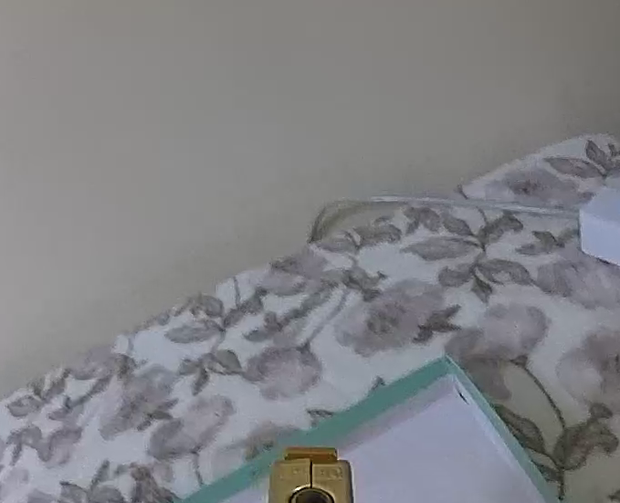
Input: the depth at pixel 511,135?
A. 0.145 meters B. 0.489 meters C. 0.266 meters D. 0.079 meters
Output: B. 0.489 meters
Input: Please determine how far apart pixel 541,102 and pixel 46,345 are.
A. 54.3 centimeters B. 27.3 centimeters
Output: A. 54.3 centimeters
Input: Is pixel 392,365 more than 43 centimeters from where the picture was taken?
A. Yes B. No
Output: B. No
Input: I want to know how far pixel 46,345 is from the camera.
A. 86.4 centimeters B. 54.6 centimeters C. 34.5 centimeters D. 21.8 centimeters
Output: B. 54.6 centimeters
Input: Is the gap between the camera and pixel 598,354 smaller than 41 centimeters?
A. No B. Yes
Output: B. Yes
